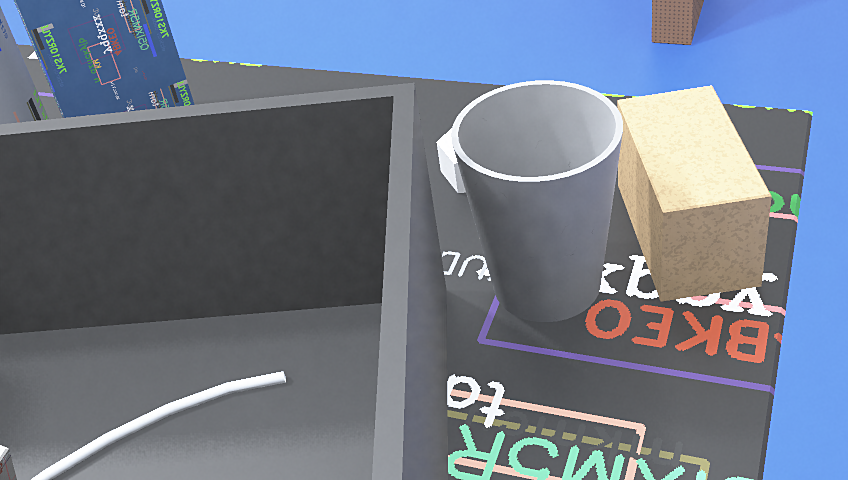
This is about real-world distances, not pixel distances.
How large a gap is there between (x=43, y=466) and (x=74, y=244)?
0.329 feet

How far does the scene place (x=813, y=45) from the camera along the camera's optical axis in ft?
6.944

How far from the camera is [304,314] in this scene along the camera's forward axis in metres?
0.518

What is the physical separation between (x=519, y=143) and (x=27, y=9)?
9.65 inches

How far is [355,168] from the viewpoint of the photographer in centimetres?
46.3

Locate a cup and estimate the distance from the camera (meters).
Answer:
(543, 214), 0.444 meters

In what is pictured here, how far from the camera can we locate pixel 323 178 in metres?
0.467

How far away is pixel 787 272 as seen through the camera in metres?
0.503

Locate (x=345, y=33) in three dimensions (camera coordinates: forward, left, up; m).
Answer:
(2.382, 0.174, 0.458)

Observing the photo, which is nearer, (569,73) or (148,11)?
(148,11)

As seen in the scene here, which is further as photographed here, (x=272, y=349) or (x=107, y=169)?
(x=272, y=349)

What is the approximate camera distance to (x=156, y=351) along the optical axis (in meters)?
0.511

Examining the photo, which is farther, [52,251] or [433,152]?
[433,152]

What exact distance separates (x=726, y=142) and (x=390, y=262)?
0.672 feet

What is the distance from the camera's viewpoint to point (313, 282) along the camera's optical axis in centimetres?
50.8

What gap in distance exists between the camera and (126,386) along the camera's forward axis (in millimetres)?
497

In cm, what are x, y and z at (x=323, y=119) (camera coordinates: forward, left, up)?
(44.6, 4.2, 5.0)

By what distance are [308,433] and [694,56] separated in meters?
1.834
